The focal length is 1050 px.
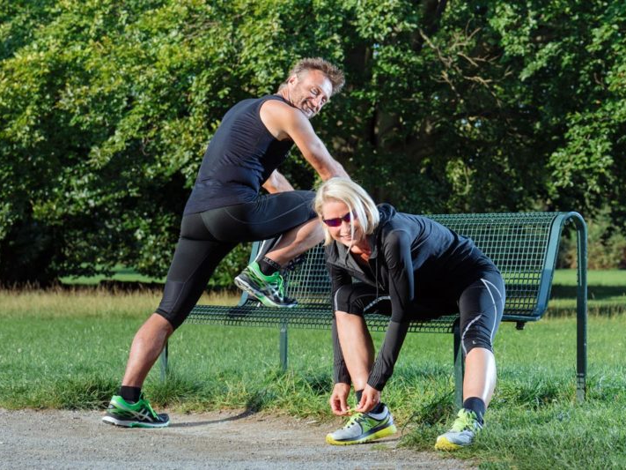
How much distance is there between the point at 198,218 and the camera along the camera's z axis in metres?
5.31

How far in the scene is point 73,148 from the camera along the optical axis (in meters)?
21.3

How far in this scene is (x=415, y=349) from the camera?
10.4 meters

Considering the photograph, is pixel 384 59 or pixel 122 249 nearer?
pixel 384 59

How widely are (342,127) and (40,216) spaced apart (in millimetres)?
5667

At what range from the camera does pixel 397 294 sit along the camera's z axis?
15.3 ft

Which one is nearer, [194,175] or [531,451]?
[531,451]

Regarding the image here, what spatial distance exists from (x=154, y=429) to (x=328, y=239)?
1.53 meters

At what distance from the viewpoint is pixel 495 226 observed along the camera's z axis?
6.61m

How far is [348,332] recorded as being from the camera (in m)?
5.07

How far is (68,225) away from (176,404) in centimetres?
1801

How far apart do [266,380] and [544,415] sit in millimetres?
1959

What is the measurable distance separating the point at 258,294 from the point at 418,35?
12.2m

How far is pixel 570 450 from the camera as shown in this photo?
4141mm

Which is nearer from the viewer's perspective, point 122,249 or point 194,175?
point 194,175

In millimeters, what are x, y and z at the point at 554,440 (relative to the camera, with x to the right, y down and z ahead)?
(986, 839, 4301)

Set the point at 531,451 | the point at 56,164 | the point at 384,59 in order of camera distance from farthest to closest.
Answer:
the point at 56,164 → the point at 384,59 → the point at 531,451

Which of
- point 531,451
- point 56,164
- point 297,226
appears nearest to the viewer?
point 531,451

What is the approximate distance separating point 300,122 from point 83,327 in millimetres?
9079

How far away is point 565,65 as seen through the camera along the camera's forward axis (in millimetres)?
15455

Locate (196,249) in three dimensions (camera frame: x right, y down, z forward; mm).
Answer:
(-598, 77, 5407)

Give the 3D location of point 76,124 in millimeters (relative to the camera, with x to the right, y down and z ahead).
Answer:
(-4152, -1929, 18403)

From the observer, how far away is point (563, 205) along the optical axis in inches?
835
